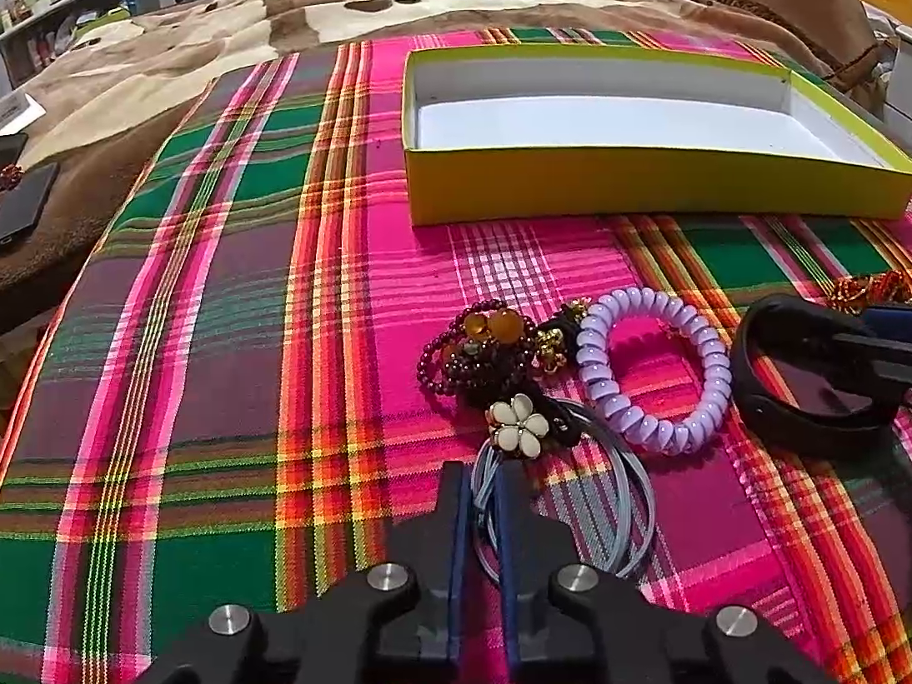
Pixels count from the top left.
Give your best guess for how wide the cream flower charm is. Answer in centimetres. 1.5 centimeters.
Can you tell how far the yellow box is from the camera? Answer in centimetres. 26.1 centimeters.
Compute the depth of the cream flower charm in camera coordinates. Answer in centimetres. 13.1 centimeters.
What is the distance between the yellow box at pixel column 531, row 127 and the cream flower charm at pixel column 517, row 428, measured point to point? Answer in centimetres. 19.2 centimeters.
